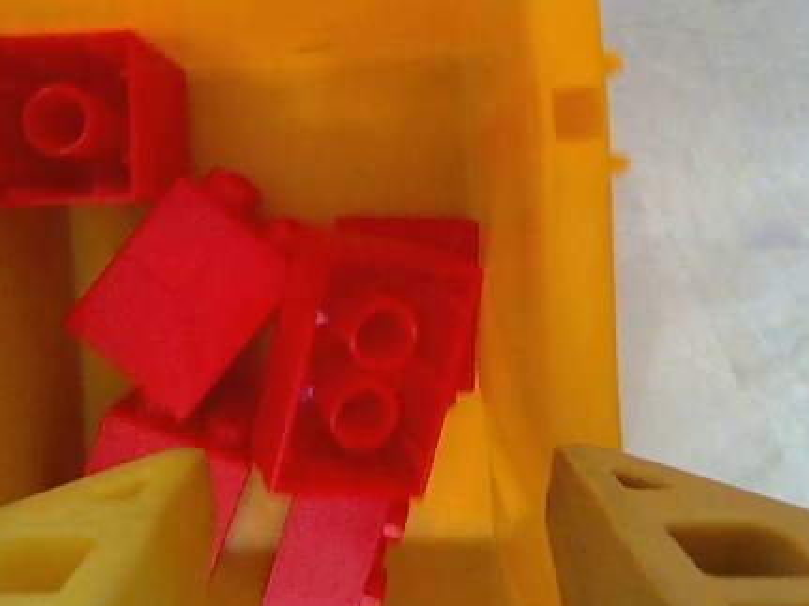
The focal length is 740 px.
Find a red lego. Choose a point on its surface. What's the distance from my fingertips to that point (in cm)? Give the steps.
Where the fingertips would meet: at (378, 488), depth ≈ 9.3 cm
Red lego: at (77, 115), depth ≈ 14.2 cm
Ahead = object depth - fingertip depth = 14.2 - 9.3 = 4.9 cm
Right of the fingertips ≈ -5.7 cm
Down from the fingertips ≈ -5.4 cm
Total distance = sqrt(ahead^2 + right^2 + down^2) = sqrt(4.9^2 + (-5.7)^2 + (-5.4)^2) = 9.3 cm
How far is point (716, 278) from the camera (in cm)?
17.7
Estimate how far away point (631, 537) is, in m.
0.067
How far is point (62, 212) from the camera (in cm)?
17.4
